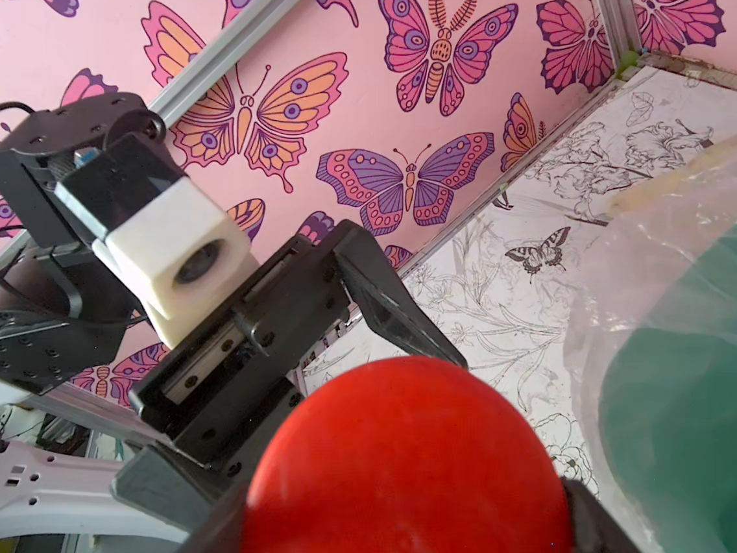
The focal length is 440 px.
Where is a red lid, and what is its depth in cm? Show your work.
Pixel: (409, 528)
Edge pixels: (247, 506), (567, 506)
Size in pixels = 567 - 247 = 320 px
True size ~ 6.1 cm
Distance from the camera = focal length * true size / size in pixels = 440 * 6.1 / 320 = 8.4 cm
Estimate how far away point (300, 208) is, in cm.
67.6
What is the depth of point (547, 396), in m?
0.48
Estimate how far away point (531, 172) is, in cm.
67.8
